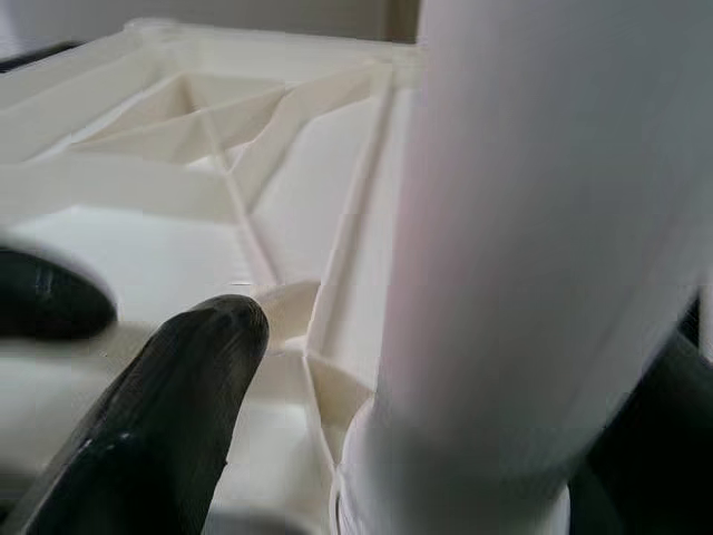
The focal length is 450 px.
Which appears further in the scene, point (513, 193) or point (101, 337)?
point (101, 337)

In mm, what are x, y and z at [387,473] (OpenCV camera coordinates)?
(5, 30, 64)

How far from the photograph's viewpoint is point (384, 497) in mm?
66

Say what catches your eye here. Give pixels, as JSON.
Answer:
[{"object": "leg", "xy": [535, 256]}]

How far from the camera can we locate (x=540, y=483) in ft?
0.201

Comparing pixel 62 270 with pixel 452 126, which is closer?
pixel 452 126

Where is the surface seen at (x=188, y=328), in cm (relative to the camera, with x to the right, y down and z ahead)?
(-2.7, 1.0, 7.3)

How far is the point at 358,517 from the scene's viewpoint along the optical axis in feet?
0.240

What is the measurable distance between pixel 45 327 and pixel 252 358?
0.058 metres

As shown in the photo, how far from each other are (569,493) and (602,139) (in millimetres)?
51

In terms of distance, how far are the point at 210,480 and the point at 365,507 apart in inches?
0.97

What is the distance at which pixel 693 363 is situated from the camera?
62mm

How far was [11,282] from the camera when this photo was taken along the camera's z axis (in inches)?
4.01

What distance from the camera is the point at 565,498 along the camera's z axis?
65mm

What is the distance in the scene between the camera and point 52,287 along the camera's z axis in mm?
104

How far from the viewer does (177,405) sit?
2.39 inches

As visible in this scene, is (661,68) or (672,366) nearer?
(661,68)
